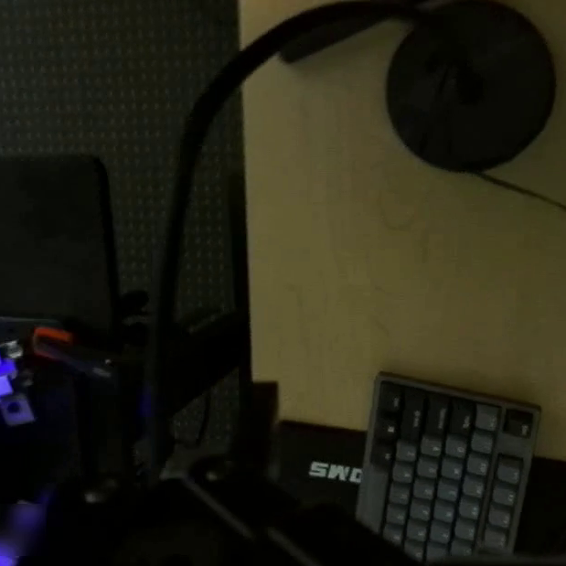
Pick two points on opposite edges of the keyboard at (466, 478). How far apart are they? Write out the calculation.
Physical size ~ 13.0 cm
Edges: (364, 459), (525, 490)
Size in the image = sqrt((525 - 364)**2 + (490 - 459)**2) = 164 px
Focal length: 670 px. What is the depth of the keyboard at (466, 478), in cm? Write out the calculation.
Distance = focal length * physical size / size in the image = 670 * 13.0 / 164 = 53.1 cm
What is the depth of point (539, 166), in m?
0.503
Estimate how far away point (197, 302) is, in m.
1.424
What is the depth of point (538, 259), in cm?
51.8
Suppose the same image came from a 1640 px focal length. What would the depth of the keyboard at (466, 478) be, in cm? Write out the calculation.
Distance = focal length * physical size / size in the image = 1640 * 13.0 / 164 = 130.0 cm
